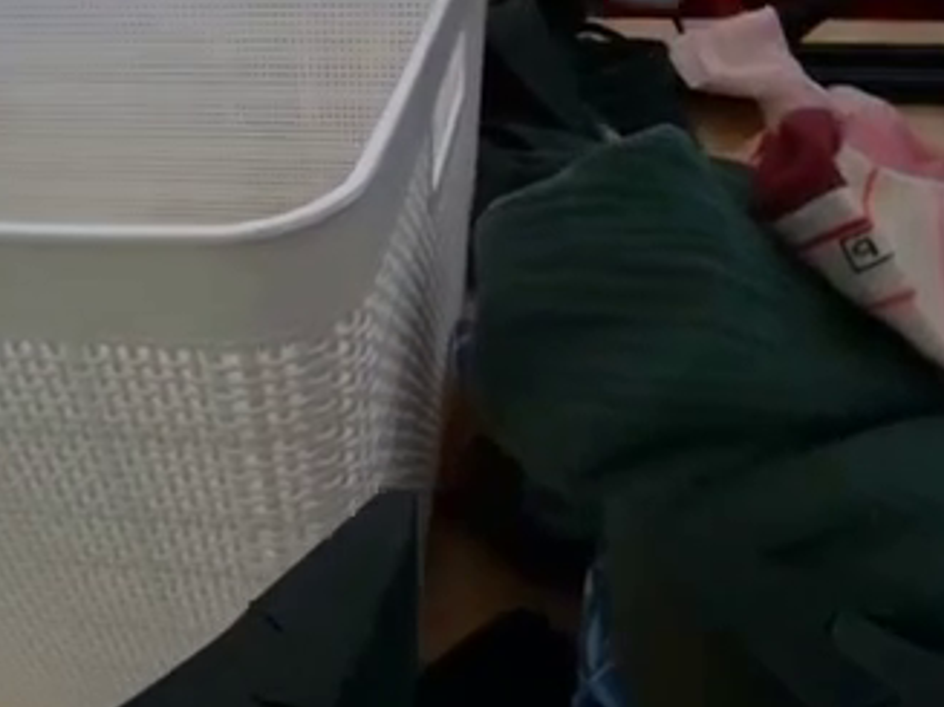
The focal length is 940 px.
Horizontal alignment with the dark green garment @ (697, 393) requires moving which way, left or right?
right
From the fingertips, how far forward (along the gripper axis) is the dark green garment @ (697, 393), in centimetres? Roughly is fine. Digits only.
9
